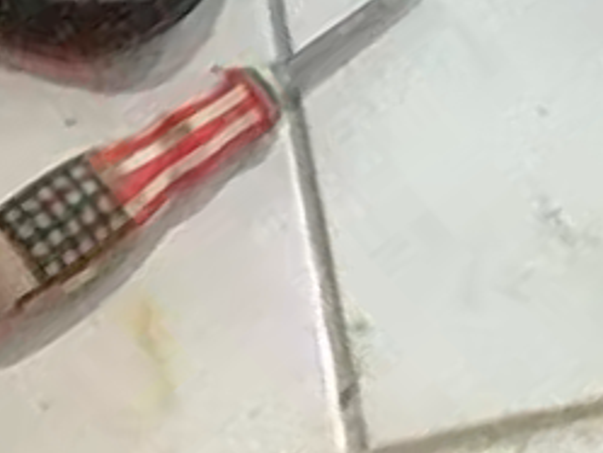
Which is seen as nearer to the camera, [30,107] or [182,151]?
[182,151]

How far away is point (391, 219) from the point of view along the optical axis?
0.455 meters

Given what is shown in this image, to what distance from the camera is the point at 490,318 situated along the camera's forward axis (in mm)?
434

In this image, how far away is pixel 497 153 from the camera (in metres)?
0.453

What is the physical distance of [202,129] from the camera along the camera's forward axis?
44.1 cm

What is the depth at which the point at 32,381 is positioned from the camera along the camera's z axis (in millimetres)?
440

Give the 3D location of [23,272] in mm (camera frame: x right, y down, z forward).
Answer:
(-79, 13, 426)

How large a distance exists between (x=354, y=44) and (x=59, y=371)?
0.483 feet

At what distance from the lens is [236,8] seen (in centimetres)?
49.8

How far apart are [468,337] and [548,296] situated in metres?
0.028

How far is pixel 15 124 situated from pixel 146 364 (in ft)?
0.328

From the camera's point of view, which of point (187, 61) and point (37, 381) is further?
point (187, 61)

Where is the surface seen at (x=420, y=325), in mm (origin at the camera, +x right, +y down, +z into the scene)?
(37, 31, 452)

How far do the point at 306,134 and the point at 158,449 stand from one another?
0.112 meters

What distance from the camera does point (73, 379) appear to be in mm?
438

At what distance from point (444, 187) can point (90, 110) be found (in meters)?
0.118

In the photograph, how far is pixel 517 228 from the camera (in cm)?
44.3

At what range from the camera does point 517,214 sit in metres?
0.444

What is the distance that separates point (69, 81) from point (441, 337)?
14.8cm

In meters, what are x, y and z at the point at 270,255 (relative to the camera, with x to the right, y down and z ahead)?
(-0.009, 0.009, 0.437)

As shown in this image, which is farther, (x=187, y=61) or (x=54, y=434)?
(x=187, y=61)
